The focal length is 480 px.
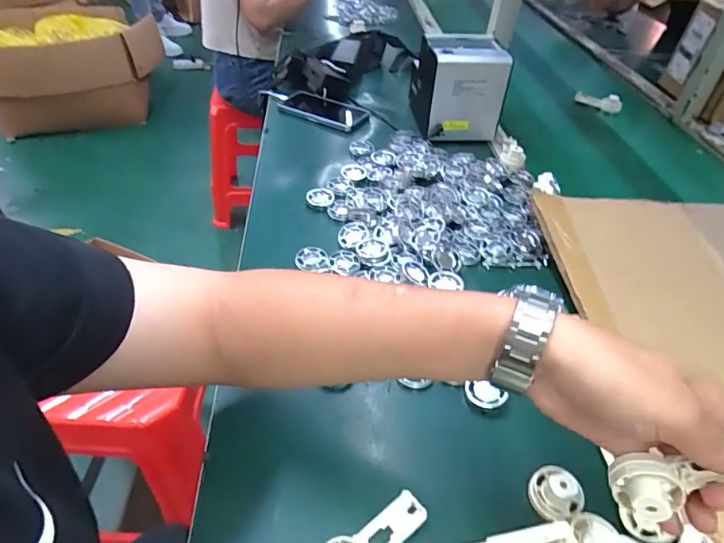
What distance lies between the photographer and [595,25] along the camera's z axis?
5.910 ft

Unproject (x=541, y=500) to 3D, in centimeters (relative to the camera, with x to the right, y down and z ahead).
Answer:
(14.3, 18.3, 38.0)

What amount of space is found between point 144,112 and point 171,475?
1.954 metres

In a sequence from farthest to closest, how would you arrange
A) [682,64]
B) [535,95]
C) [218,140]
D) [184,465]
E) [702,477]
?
[218,140], [682,64], [535,95], [184,465], [702,477]

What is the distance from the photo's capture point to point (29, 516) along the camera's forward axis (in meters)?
0.223

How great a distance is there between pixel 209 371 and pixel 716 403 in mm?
319

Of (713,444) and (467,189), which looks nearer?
(713,444)

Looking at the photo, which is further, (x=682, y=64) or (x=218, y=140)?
(x=218, y=140)

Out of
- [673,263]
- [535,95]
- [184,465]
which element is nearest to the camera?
[673,263]

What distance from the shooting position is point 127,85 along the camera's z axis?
7.118ft

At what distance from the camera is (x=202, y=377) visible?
1.178 ft

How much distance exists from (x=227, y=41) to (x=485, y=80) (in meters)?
0.829

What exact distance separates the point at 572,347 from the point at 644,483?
0.331 feet

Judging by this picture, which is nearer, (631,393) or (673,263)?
(631,393)

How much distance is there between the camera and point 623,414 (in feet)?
0.806

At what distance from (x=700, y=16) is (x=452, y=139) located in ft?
2.316

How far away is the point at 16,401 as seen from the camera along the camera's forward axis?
0.235 m

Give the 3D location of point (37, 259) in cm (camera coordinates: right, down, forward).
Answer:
(-18.0, -0.6, 26.5)

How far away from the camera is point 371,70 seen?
1058 mm

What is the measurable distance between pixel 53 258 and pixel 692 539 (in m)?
0.462

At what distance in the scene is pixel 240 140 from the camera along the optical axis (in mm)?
1862

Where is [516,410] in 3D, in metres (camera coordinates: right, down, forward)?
(0.142, 0.128, 0.439)

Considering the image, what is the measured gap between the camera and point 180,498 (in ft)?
2.321
